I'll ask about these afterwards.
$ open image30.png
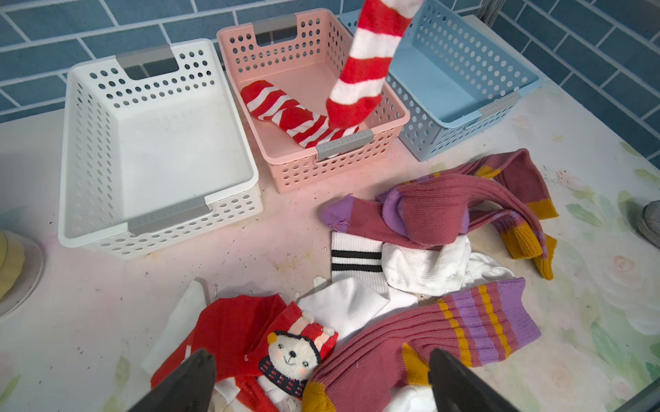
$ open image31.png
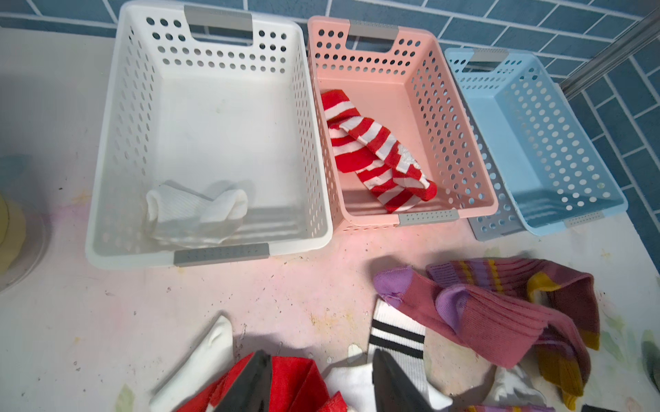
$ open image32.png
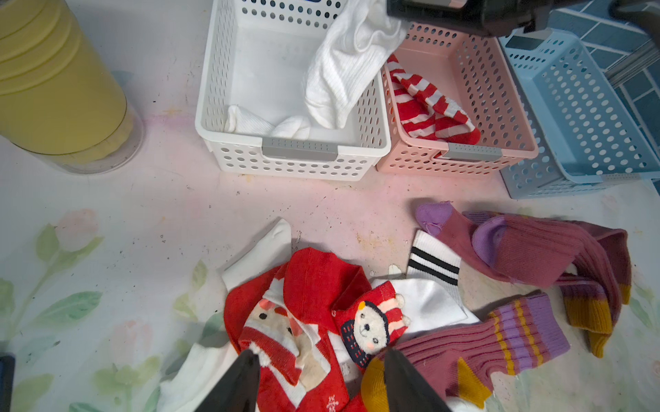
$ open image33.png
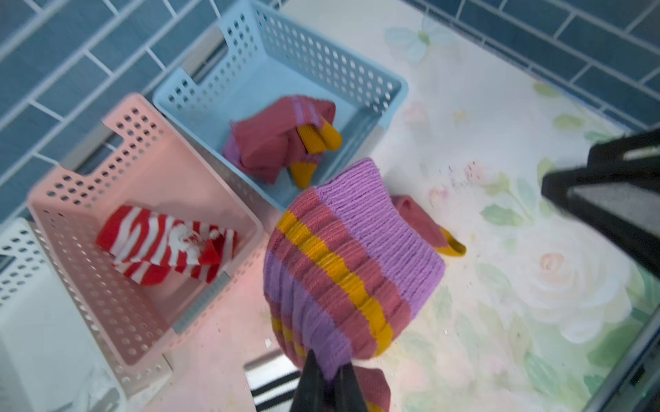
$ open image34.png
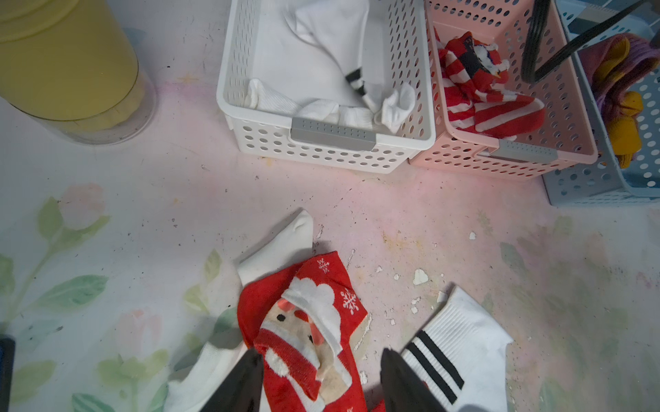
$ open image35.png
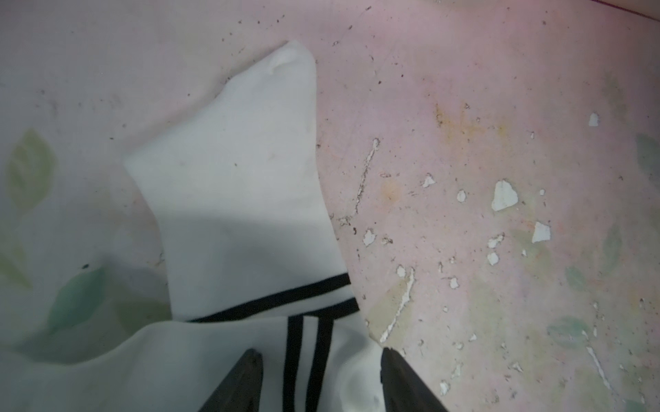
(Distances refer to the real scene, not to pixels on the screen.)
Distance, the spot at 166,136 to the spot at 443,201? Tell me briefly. It's about 0.145 m.
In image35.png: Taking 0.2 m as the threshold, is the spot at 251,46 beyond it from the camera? no
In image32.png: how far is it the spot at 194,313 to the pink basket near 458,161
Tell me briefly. Around 0.374 m, point to point.
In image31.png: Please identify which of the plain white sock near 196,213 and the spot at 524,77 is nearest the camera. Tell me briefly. The plain white sock near 196,213 is in front.
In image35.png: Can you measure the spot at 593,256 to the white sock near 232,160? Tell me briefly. They're about 0.237 m apart.
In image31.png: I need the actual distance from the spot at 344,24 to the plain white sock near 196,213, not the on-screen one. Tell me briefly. Best guess: 0.327 m.
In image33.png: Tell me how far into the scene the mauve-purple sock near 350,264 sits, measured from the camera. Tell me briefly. 0.089 m, roughly.
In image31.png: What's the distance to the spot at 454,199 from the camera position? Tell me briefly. About 0.349 m from the camera.
